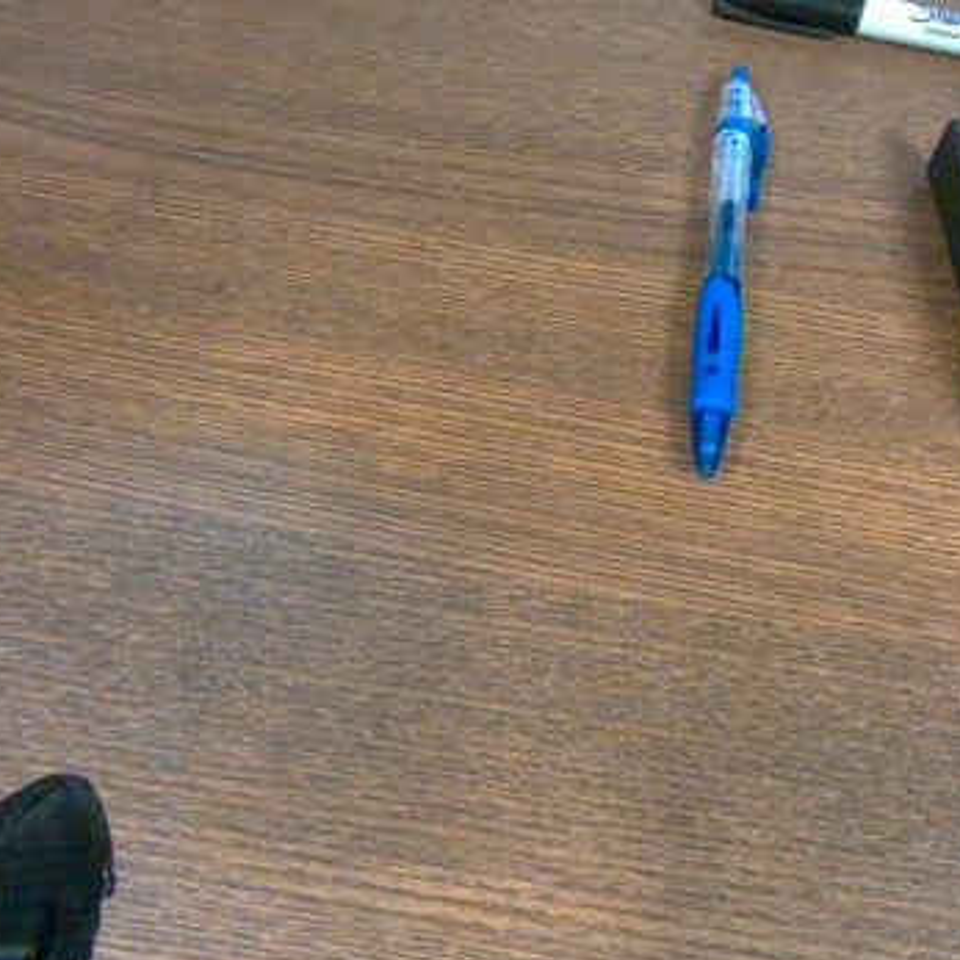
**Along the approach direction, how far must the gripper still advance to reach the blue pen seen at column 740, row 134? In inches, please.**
Around 8.1 inches

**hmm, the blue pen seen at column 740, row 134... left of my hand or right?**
Right

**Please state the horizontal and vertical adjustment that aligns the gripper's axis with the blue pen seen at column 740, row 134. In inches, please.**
Right 2.1 inches, then up 2.1 inches

